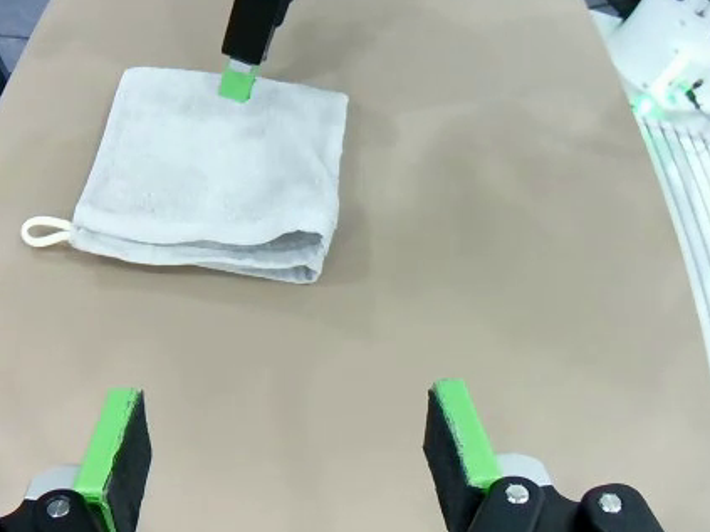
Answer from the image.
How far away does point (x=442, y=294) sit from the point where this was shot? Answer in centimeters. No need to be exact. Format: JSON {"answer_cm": 42}
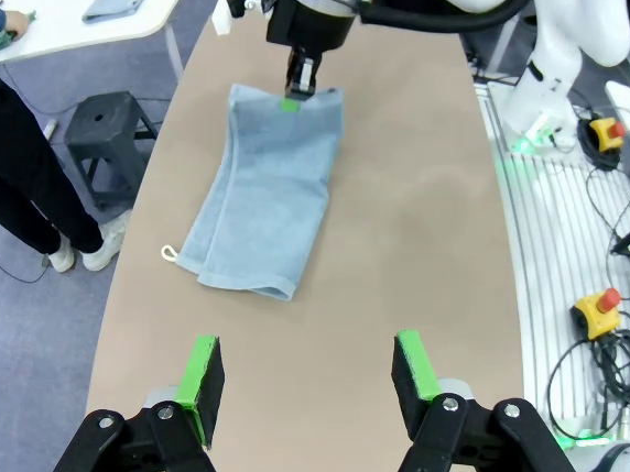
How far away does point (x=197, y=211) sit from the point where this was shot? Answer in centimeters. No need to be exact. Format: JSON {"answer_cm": 60}
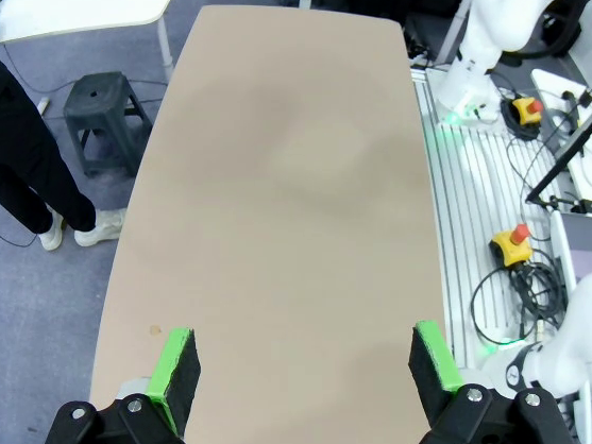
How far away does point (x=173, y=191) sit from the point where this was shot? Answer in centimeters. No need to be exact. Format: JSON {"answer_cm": 72}
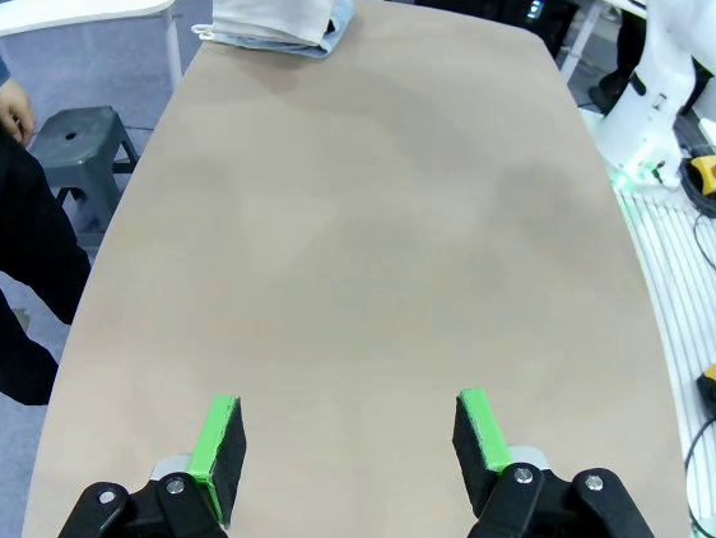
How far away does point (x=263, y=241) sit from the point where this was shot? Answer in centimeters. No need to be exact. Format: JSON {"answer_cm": 44}
